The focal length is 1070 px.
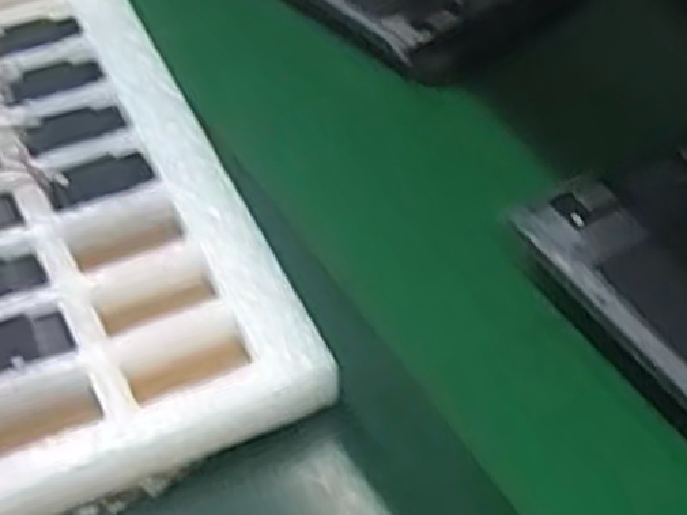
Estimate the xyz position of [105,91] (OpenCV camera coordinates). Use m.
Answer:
(-0.102, -0.072, 0.486)

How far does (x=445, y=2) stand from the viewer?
0.59 m

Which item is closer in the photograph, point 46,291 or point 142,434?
point 142,434

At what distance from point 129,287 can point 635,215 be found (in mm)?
213

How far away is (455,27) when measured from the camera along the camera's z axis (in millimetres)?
566

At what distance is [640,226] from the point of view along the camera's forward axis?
0.45 meters

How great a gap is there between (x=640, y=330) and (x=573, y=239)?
5.6 centimetres

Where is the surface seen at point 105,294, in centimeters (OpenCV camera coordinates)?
(-8.9, 1.4, 42.0)

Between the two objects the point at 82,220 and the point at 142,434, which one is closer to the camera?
the point at 142,434

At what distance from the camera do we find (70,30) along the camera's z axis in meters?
0.52

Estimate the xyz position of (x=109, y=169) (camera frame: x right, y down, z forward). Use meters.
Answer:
(-0.096, -0.036, 0.464)

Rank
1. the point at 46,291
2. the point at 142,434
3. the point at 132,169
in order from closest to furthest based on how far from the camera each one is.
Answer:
the point at 142,434 → the point at 46,291 → the point at 132,169

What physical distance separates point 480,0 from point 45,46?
22.7 centimetres

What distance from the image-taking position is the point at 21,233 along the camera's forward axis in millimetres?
431

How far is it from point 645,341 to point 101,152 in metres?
0.24

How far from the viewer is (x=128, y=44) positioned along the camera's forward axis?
509 millimetres

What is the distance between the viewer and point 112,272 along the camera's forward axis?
0.42 metres

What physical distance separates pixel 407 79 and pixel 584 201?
0.486 feet

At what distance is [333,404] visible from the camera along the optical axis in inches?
15.72

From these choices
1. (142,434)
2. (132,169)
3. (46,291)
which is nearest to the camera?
(142,434)

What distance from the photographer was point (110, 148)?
0.46 metres

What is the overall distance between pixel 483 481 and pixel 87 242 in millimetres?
184
